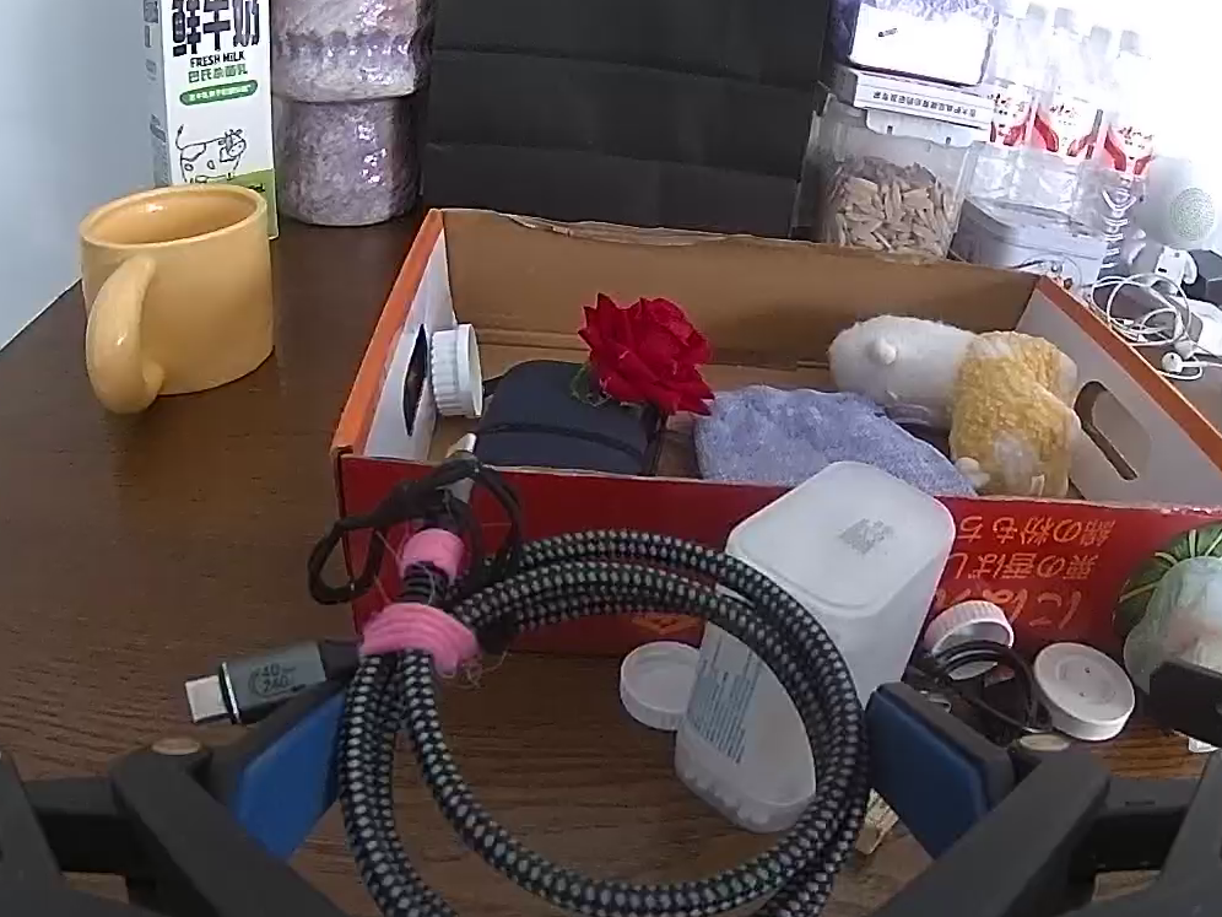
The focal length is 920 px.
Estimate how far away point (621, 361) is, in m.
0.342
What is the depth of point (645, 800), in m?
0.239
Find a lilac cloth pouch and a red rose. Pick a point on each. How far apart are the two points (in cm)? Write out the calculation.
Lilac cloth pouch: at (758, 436), depth ≈ 37.4 cm
Red rose: at (650, 354), depth ≈ 34.5 cm
Offset in the image plane ≈ 5.5 cm
Depth offset = 37.4 - 34.5 = 2.9 cm
Total distance = √(offset in the image plane² + depth offset²) = √(5.5² + 2.9²) = 6.2 cm
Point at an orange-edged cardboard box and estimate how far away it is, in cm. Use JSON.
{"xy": [1155, 480], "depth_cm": 34.4}
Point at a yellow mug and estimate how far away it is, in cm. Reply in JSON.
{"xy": [179, 259], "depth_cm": 35.7}
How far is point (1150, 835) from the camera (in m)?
0.081
